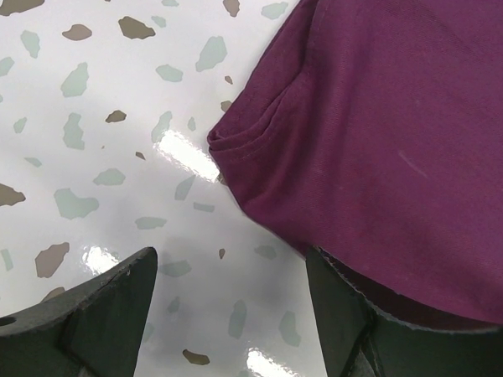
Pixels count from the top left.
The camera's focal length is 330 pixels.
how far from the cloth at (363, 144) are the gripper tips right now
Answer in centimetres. 8.5
